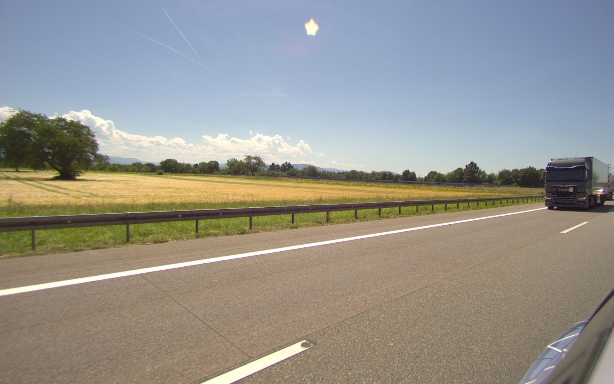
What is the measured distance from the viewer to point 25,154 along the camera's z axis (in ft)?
192

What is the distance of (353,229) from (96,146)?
7051 cm

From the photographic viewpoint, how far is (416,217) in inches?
617

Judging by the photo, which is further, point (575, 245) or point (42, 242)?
point (42, 242)

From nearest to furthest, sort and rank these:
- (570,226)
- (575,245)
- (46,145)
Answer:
(575,245) < (570,226) < (46,145)

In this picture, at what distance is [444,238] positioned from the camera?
927 cm

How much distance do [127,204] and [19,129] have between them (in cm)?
6118

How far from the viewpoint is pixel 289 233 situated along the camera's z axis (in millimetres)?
10116

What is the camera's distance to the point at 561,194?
23659 millimetres

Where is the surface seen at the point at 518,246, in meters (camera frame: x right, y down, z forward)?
(5.50, 1.42, 8.09)

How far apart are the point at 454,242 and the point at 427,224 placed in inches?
182

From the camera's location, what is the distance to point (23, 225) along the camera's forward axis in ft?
23.4

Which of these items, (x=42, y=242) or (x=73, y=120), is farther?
(x=73, y=120)

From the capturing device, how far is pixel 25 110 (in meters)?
58.2

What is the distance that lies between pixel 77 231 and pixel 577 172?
31.8 meters

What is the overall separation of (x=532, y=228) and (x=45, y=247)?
15318 mm

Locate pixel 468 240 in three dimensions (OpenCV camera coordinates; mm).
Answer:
(4610, 1403, 8807)

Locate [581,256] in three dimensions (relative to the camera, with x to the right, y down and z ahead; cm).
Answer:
(607, 142, 691)

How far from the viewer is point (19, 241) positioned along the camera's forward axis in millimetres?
8573

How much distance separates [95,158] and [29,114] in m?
12.6

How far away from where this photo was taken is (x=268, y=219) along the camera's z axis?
1457 centimetres

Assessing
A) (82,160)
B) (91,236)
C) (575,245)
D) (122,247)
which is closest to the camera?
(122,247)

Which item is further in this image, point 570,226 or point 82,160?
point 82,160
